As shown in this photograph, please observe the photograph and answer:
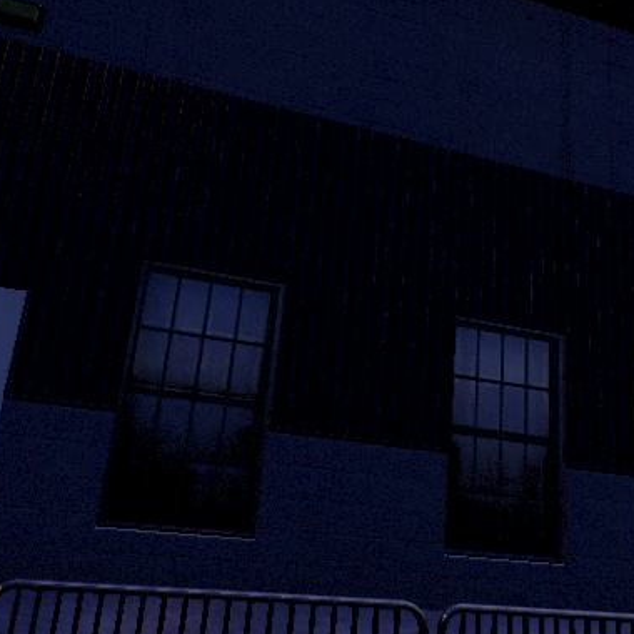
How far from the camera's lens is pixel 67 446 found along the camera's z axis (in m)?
4.72

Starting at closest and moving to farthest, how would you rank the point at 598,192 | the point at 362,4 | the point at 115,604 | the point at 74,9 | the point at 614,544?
the point at 115,604, the point at 74,9, the point at 362,4, the point at 614,544, the point at 598,192

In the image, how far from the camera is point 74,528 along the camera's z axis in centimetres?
470

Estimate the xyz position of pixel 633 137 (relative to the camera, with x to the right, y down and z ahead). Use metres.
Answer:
(4.20, -2.48, 7.69)

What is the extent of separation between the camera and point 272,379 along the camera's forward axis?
219 inches

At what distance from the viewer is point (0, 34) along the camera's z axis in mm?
4763

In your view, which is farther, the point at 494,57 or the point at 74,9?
the point at 494,57

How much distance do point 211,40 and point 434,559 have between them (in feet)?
19.7

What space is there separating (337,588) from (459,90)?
228 inches

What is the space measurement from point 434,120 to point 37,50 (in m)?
4.60

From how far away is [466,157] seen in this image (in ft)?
21.9

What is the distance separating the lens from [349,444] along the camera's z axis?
5740mm

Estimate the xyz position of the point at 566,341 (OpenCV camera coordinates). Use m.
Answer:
(2.87, 0.23, 6.87)

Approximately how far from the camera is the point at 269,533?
5.35 metres

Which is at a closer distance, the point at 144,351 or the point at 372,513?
the point at 144,351

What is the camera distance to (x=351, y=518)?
5670 millimetres

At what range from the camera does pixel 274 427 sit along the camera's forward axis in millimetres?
5409

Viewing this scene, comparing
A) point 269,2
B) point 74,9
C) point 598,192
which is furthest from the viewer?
point 598,192

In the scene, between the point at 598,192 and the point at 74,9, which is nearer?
the point at 74,9

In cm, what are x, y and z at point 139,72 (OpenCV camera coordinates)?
(-191, -262, 526)

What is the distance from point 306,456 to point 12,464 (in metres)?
2.75

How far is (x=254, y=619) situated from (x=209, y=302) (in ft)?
9.32

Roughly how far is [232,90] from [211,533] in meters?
4.56
